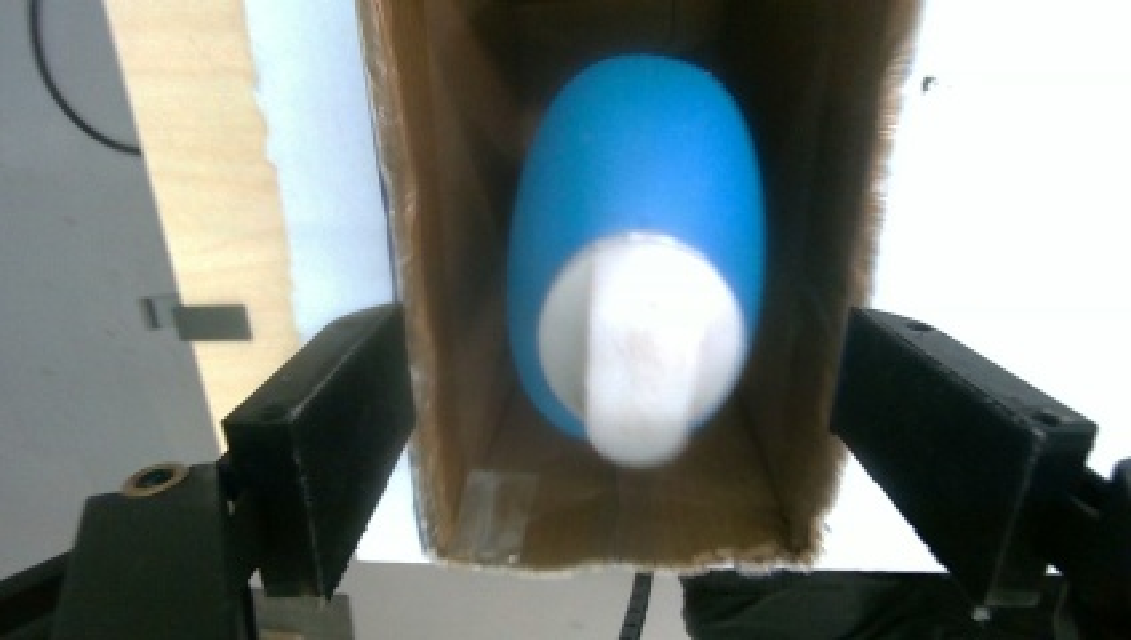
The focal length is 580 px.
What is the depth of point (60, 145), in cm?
102.2
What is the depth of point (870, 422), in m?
0.09
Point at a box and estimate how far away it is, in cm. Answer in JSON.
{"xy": [822, 129], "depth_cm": 13.4}
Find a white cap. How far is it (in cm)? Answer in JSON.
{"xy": [641, 326], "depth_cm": 11.0}
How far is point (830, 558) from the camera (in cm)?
32.4
